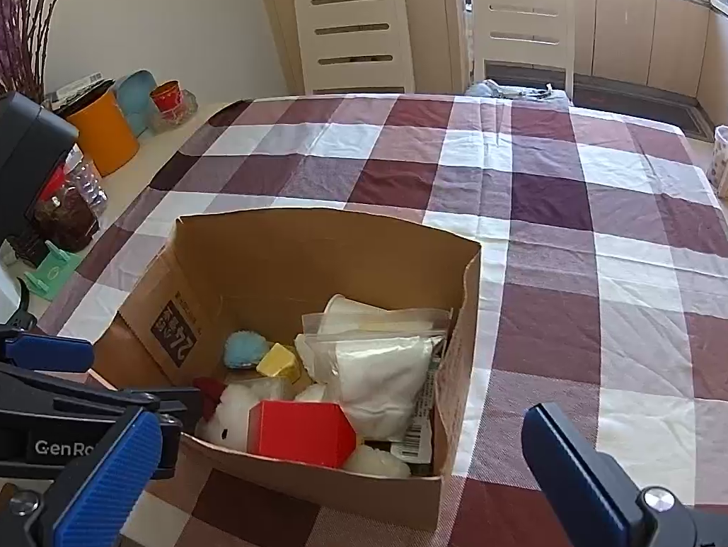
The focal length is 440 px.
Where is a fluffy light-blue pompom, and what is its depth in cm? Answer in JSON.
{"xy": [245, 346], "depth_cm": 39.5}
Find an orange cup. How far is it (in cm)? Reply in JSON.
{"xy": [107, 139], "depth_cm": 78.8}
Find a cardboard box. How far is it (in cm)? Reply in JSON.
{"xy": [240, 270], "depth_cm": 35.9}
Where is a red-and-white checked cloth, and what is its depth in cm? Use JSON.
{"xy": [618, 308], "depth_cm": 38.3}
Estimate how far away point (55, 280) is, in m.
0.589
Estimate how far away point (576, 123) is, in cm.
62.0
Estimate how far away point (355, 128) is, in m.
0.720
